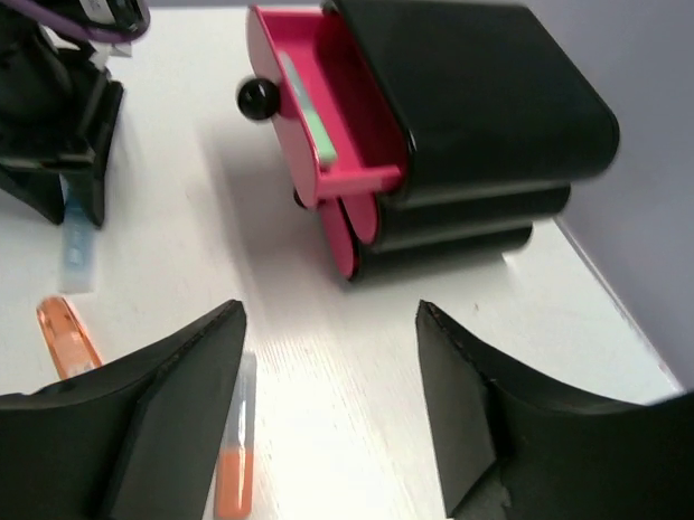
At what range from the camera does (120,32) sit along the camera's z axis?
26.8cm

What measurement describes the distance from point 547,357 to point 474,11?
1.070ft

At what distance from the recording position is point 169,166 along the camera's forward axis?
0.442 m

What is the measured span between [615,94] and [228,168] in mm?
423

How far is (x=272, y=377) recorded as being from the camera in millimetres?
359

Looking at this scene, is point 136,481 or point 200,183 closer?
point 136,481

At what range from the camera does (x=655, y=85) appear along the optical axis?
1.426 feet

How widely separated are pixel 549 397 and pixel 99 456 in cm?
7.1

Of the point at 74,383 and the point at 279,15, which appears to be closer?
the point at 74,383

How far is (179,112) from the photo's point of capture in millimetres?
481

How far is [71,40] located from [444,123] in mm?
284

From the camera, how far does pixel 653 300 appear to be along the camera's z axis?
0.486 metres

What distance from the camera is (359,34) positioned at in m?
0.312

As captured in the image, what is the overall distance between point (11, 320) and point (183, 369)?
32.7 centimetres

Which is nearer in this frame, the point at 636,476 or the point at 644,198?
the point at 636,476

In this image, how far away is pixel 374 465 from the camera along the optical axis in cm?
34.3

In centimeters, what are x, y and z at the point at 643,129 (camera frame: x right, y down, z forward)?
(31.0, -13.7, 45.4)

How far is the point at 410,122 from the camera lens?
274 mm

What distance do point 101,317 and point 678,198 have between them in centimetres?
55.2

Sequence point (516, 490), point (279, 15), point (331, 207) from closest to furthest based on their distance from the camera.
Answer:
point (516, 490)
point (279, 15)
point (331, 207)

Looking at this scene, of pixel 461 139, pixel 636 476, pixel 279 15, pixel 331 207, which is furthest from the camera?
pixel 331 207

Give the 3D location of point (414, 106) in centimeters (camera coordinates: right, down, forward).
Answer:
(4.4, -9.9, 28.2)

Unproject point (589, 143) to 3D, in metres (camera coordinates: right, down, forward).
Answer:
(0.182, -0.087, 0.326)
